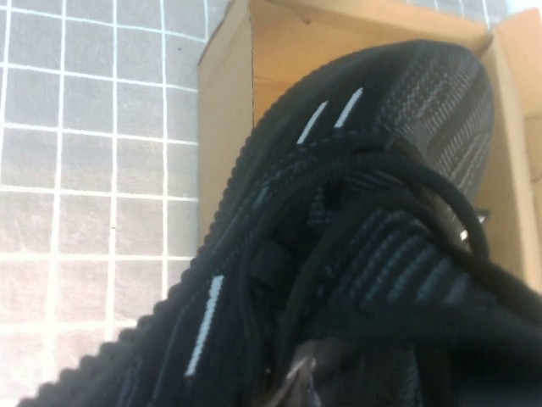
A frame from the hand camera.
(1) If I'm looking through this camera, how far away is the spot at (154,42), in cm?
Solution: About 43 cm.
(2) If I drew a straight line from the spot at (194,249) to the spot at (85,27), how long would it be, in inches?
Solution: That's roughly 8 in.
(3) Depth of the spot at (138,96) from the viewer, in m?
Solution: The spot at (138,96) sits about 0.41 m away.
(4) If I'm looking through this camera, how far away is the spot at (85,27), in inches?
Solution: Roughly 16 in.
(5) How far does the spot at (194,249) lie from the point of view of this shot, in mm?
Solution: I'd say 401 mm.
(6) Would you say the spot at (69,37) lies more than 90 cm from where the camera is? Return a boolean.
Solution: False
